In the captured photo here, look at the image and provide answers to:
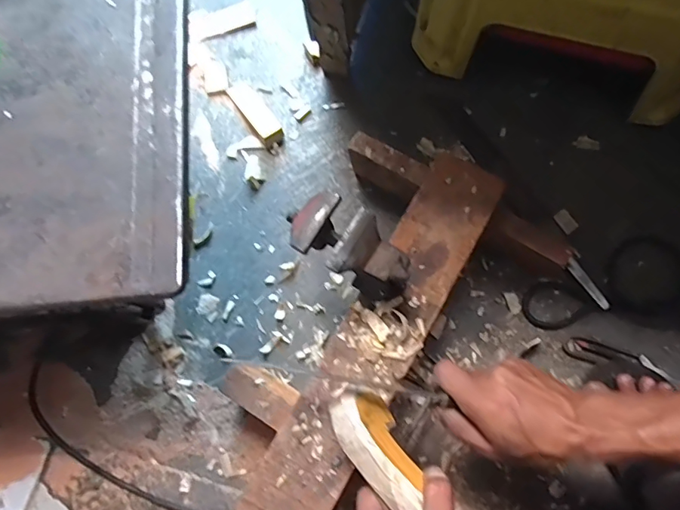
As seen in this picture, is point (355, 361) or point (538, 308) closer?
point (355, 361)

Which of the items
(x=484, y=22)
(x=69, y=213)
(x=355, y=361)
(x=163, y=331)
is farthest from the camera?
(x=163, y=331)

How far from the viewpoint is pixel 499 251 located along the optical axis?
0.579m

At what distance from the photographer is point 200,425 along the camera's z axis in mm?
571

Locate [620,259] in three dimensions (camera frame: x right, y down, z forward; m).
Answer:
(0.346, 0.006, 0.557)

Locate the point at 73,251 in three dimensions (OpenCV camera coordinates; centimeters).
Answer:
(-19.8, -0.3, 37.5)

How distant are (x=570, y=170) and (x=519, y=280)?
159 millimetres

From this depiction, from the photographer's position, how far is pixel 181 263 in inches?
14.36

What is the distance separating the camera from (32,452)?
22.58 inches

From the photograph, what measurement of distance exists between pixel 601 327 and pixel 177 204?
0.489 metres

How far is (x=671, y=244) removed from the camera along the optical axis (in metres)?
0.548

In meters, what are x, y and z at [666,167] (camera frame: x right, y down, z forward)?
(0.418, -0.113, 0.574)

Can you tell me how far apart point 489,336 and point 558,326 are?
0.084m

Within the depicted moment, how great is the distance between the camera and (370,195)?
617mm

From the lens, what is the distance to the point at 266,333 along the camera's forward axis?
1.923 ft

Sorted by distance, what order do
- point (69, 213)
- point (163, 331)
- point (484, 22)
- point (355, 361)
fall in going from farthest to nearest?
point (163, 331) > point (484, 22) > point (355, 361) > point (69, 213)

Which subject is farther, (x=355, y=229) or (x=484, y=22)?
(x=484, y=22)

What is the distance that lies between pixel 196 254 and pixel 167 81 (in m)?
0.259

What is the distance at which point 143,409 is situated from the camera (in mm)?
582

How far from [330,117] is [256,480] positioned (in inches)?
17.60

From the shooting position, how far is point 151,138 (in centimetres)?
38.9

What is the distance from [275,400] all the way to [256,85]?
419mm

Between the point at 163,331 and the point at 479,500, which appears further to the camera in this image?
the point at 163,331
